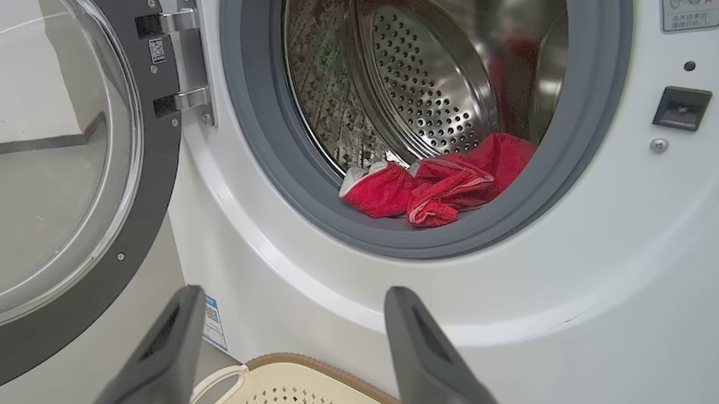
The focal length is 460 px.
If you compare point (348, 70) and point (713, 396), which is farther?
point (348, 70)

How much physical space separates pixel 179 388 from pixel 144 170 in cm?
44.2

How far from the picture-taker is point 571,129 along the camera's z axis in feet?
1.064

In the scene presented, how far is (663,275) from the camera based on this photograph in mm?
309

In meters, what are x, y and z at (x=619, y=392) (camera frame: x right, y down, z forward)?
(0.193, 0.143, 0.353)

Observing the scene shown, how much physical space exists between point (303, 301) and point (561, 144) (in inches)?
12.24

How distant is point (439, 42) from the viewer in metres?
0.738

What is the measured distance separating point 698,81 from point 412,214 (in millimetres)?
221

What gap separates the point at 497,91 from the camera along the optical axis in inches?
28.02

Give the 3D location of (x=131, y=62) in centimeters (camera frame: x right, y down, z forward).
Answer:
(-22.2, -13.7, 42.8)

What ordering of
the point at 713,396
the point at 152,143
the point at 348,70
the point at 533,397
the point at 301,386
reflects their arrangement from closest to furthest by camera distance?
the point at 713,396
the point at 533,397
the point at 152,143
the point at 301,386
the point at 348,70

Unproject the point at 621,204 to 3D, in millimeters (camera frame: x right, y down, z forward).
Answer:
(169, 4, 328)

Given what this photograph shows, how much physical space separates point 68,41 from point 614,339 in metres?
0.503

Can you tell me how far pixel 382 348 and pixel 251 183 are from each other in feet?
0.774

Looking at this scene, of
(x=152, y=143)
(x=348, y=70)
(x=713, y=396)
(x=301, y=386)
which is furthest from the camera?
(x=348, y=70)

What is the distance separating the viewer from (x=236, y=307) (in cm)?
61.1

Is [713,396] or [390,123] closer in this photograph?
[713,396]

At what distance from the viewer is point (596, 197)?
335 mm

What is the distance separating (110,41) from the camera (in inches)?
16.12

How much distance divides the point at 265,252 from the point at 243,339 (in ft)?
0.611

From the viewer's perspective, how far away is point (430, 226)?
452 mm

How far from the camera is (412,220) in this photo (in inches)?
17.41
